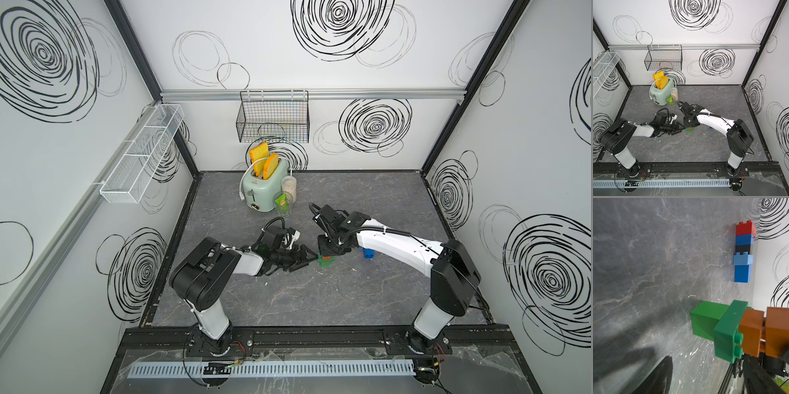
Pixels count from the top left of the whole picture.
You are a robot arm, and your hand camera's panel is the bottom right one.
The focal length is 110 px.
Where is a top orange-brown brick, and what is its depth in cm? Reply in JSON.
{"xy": [777, 331], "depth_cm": 8.7}
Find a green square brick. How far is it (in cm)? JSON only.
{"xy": [705, 319], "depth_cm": 12.4}
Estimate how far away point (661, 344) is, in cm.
9.9
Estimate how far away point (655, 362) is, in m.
0.095
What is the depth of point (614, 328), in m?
0.066
